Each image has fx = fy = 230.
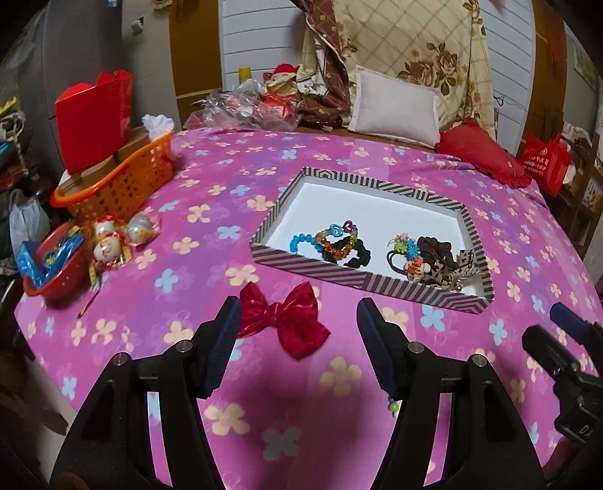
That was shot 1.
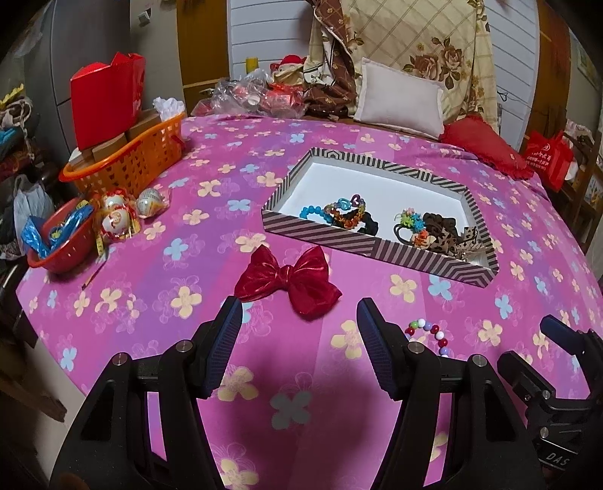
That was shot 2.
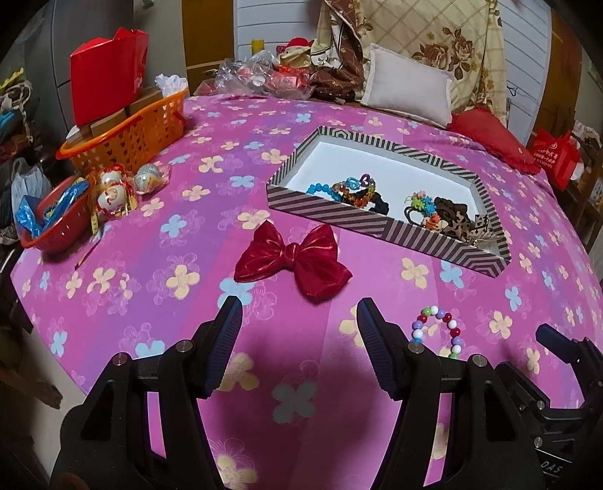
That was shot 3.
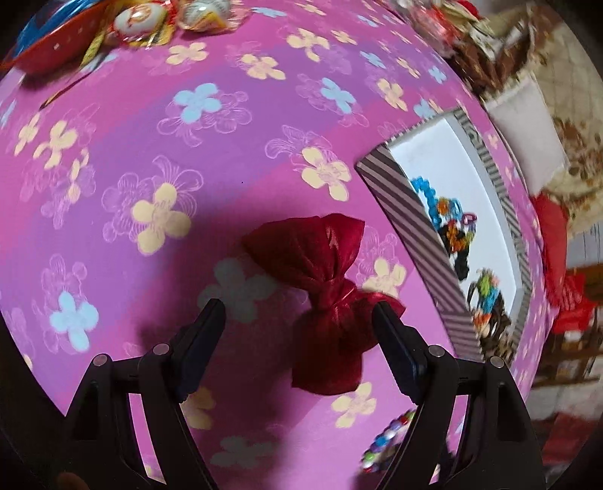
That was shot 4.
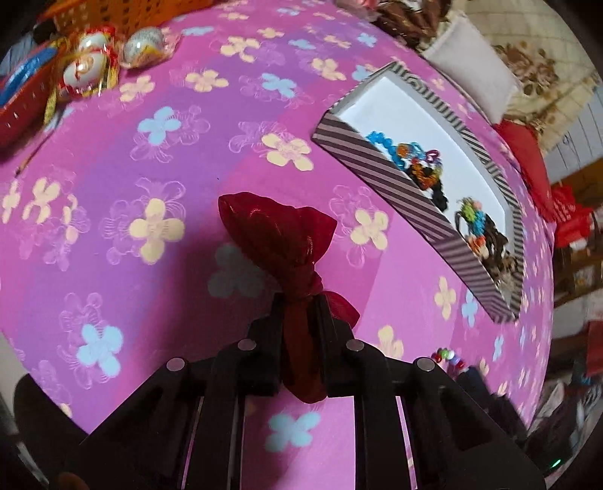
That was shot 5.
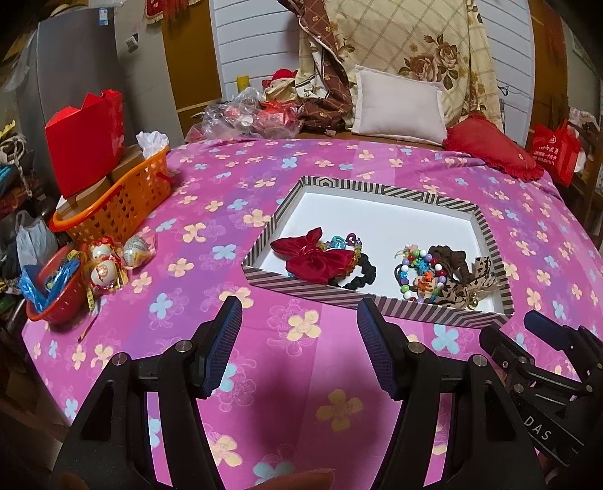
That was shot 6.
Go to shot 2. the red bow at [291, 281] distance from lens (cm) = 23.7
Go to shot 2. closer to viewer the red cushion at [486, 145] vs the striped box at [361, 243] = striped box
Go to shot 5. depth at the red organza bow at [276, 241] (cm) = 10.8
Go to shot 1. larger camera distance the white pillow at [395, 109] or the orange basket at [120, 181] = white pillow
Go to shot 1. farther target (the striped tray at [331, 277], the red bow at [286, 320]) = striped tray
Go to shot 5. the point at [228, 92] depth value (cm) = 17.2
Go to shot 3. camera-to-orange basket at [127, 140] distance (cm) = 30.5
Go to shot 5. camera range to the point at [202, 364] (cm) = 7.0
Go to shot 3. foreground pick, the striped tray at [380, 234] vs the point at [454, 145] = striped tray at [380, 234]
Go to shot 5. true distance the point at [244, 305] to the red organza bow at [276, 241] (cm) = 5.1
